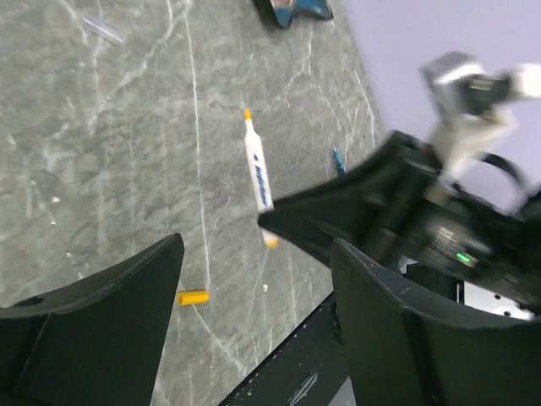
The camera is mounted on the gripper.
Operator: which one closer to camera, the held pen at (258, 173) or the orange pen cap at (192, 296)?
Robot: held pen
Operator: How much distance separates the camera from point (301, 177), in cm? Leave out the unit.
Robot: 48.3
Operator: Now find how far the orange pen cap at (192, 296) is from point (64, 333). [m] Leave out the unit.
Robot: 0.284
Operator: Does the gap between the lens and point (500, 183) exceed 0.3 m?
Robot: yes
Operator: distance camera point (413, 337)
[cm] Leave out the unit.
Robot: 6.3
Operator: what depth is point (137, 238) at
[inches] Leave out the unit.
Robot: 12.5
